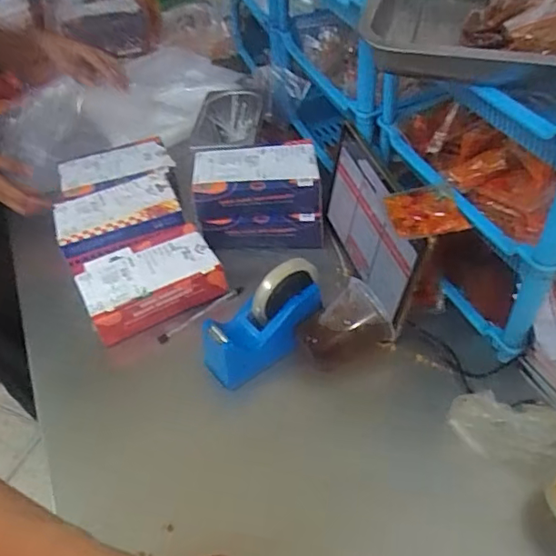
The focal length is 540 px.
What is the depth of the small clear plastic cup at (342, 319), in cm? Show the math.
Opposite edges: (302, 357), (370, 289)
Physical size ≈ 11.7 cm
Size in pixels = sqrt((370 - 302)^2 + (357 - 289)^2) = 96 px
Distance from the camera = focal length * physical size / size in pixels = 540 * 11.7 / 96 = 65.8 cm
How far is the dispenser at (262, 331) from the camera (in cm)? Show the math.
Opposite edges: (204, 362), (318, 274)
Physical size ≈ 17.5 cm
Size in pixels = sqrt((318 - 204)^2 + (362 - 274)^2) = 144 px
Distance from the camera = focal length * physical size / size in pixels = 540 * 17.5 / 144 = 65.6 cm
